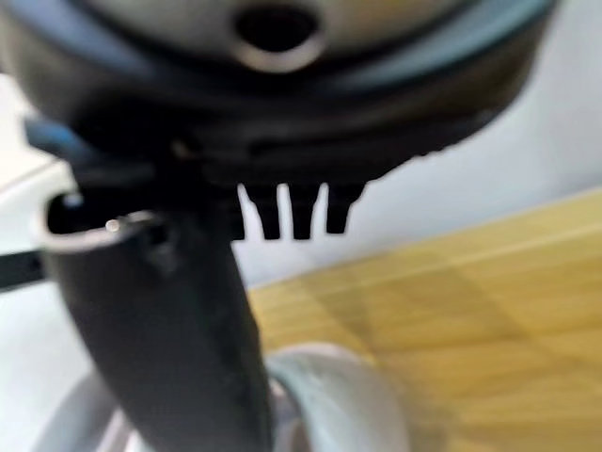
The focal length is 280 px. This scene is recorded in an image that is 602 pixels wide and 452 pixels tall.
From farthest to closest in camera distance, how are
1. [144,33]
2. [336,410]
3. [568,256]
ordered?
[568,256] → [336,410] → [144,33]

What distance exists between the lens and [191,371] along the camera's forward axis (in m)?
0.066

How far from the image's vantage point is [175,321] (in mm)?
61

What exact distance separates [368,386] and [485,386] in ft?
0.235

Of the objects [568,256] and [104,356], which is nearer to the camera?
[104,356]

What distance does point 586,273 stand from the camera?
16.1cm

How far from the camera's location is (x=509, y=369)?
149 millimetres

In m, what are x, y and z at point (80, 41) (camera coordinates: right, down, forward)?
(-0.032, -0.028, 0.041)

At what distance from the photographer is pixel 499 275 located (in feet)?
0.607

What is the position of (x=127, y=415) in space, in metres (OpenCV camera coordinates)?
(-0.042, 0.045, 0.069)

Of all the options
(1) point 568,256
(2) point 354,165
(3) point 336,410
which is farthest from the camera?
(1) point 568,256

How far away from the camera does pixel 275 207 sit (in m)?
0.144

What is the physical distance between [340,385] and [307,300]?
13.8cm

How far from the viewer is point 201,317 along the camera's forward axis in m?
0.063

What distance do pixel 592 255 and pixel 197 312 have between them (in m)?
0.219

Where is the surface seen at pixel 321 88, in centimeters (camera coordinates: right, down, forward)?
(0.4, -2.5, 4.8)

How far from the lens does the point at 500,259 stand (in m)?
0.187

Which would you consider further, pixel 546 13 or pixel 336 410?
pixel 336 410

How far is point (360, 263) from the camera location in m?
0.234

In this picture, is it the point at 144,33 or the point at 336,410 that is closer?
the point at 144,33

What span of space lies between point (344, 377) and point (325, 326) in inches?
4.75

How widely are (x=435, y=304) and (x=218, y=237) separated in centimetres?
18.3

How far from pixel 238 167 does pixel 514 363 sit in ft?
0.581
